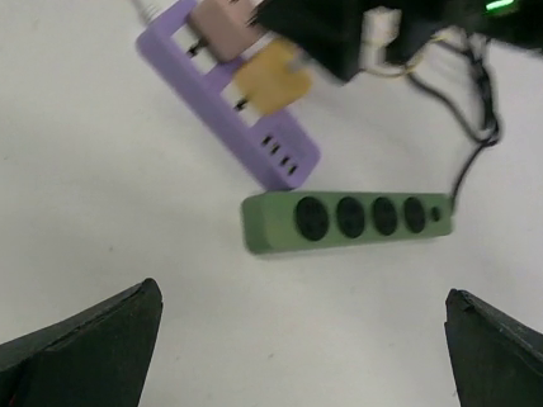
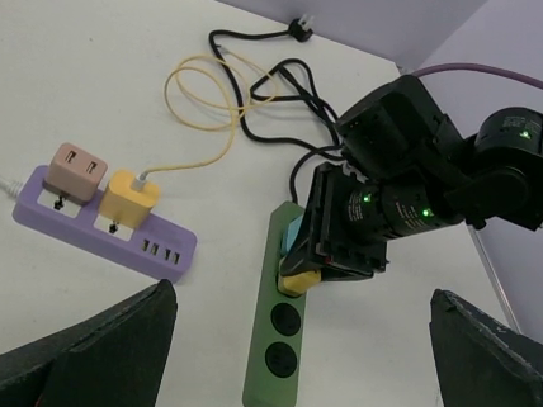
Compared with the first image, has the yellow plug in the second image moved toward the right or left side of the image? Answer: left
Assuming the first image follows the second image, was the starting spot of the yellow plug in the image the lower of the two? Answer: yes
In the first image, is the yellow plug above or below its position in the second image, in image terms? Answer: above
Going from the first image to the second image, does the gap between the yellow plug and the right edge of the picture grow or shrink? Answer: grow
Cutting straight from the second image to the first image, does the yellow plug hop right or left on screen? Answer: right
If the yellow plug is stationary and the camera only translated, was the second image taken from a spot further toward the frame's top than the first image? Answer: yes
